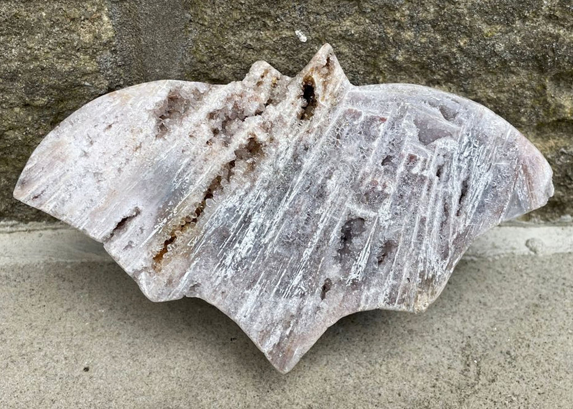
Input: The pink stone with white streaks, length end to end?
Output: Around 5.8 inches, longest side.
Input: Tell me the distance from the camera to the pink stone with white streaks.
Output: It's 11.2 inches away.
